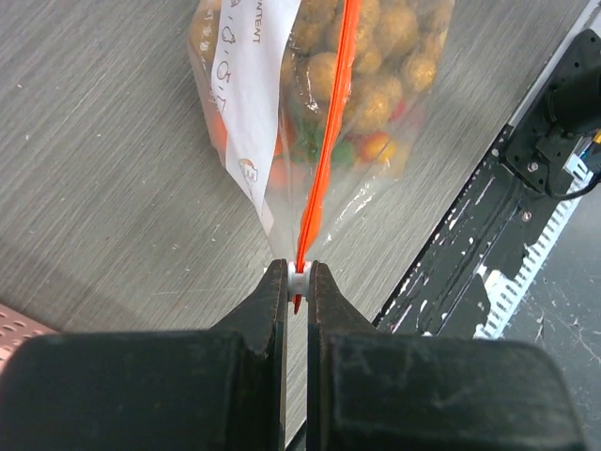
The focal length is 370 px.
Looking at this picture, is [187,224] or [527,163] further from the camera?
[527,163]

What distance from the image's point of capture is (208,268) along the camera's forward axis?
331 millimetres

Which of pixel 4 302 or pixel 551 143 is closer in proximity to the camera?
pixel 4 302

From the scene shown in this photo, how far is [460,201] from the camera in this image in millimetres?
393

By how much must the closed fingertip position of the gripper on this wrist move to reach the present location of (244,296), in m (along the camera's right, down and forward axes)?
(-0.049, 0.046, 0.188)

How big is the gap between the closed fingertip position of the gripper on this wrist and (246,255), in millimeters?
196

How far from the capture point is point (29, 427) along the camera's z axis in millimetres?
29

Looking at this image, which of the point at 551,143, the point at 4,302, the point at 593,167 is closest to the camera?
the point at 4,302

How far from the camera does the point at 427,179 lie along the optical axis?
385 mm

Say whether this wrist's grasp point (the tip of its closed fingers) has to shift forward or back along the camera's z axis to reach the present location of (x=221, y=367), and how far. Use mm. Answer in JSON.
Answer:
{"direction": "back", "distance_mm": 115}

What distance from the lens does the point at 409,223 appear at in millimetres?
379

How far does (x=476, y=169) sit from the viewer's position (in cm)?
39.9

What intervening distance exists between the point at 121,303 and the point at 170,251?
5.9 cm

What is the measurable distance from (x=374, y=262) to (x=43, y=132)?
1.036 ft

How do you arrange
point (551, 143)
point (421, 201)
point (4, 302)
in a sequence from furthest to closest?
point (551, 143) > point (421, 201) > point (4, 302)

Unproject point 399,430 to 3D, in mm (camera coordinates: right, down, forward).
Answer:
(8, 16, 29)

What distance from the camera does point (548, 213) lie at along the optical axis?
1.366 feet

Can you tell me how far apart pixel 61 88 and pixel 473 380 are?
0.37 m

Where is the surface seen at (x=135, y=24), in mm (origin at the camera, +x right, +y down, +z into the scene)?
(-145, -178, 320)

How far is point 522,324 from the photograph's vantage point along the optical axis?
40.6cm

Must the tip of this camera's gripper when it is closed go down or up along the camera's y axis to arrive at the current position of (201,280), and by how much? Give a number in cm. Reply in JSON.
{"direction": "down", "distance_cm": 3.1}

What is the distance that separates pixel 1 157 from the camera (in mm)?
294

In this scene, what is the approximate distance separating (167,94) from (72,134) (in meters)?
0.09

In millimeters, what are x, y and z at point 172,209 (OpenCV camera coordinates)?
(-113, -15, 324)

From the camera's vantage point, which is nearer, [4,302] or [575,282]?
[4,302]

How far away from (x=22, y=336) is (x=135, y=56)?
242 millimetres

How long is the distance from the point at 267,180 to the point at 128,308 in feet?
0.72
